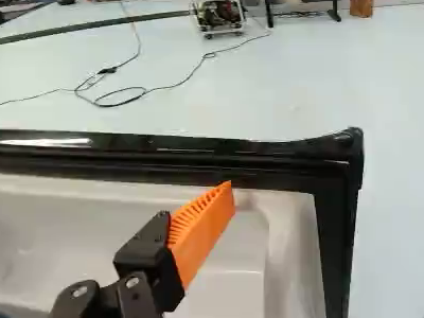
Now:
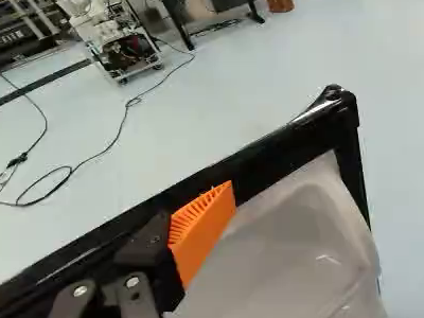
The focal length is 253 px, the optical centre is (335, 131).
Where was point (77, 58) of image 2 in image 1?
[181, 7]
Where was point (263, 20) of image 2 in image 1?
[340, 19]
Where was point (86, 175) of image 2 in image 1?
[154, 99]
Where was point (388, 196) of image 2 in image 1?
[388, 207]
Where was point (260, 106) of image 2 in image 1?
[308, 91]
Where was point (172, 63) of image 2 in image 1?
[251, 33]
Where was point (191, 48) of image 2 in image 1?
[270, 26]
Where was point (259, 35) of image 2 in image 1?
[332, 32]
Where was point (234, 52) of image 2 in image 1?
[305, 39]
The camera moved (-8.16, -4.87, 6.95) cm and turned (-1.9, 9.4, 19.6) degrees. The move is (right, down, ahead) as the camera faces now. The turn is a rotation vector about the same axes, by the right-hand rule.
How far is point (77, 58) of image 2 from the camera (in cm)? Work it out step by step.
Match in image 1: (181, 7)
Lens distortion: too large to triangulate
Depth by eye ≈ 339.7 cm
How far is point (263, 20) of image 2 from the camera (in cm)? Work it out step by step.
Match in image 1: (340, 19)
Lens distortion: small
With the camera's turn undone = (340, 19) rotated by (1.9, -9.4, -19.6) degrees = (258, 18)
Shift in x = 258 - 263 = -5 px, too small to triangulate
Depth by eye ≈ 321.8 cm
